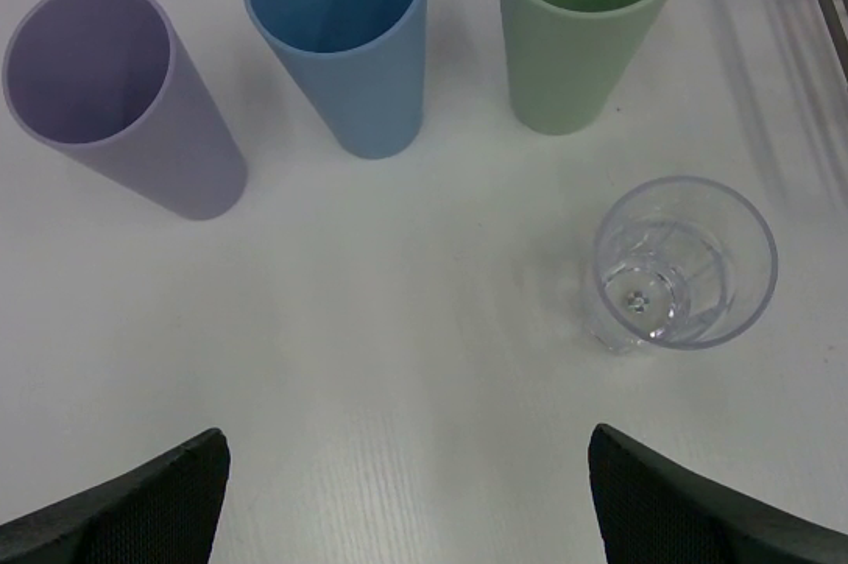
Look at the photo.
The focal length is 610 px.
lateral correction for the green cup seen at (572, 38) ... Right
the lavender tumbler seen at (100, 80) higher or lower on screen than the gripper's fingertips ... Higher
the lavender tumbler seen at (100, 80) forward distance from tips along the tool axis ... 256 mm
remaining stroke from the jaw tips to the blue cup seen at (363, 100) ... 227 mm
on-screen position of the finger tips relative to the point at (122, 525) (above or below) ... Above
